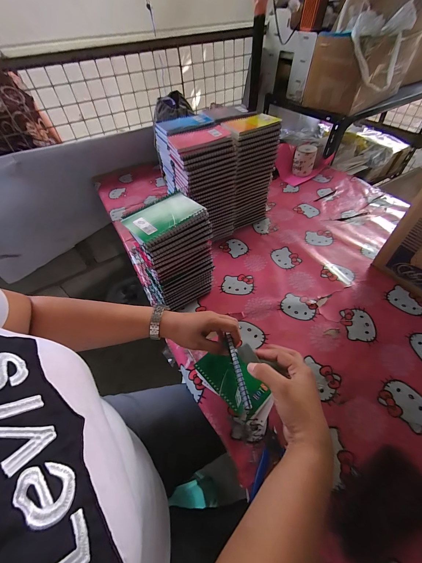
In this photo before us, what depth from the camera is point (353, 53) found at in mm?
747

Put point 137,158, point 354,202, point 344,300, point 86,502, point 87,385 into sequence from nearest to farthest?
point 86,502 < point 87,385 < point 344,300 < point 354,202 < point 137,158

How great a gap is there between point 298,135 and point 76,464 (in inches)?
62.67

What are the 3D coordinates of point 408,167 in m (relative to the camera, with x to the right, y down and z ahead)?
(1.261, -0.726, 1.470)

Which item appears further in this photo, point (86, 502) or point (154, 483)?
point (154, 483)

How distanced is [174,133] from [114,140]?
0.579m

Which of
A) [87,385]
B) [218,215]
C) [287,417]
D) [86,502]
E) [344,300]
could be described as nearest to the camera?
[86,502]

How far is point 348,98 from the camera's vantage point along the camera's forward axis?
2.759 feet

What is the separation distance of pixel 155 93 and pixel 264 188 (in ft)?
2.235

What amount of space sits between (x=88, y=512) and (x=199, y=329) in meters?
0.239

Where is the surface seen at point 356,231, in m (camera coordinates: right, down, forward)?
(0.451, -0.154, 0.716)

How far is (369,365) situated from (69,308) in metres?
0.560

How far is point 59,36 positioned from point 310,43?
5.754 feet

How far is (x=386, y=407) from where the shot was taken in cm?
41.4

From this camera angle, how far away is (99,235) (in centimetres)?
108.3

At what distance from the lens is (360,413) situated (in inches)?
16.03

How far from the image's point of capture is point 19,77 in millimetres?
916

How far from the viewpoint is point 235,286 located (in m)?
0.606

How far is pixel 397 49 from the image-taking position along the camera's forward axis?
2.586 feet

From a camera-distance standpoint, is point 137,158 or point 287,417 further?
point 137,158

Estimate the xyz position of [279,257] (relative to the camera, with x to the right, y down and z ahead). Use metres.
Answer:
(0.198, -0.070, 0.666)

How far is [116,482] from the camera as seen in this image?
0.626 feet

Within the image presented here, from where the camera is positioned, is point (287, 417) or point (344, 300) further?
point (344, 300)
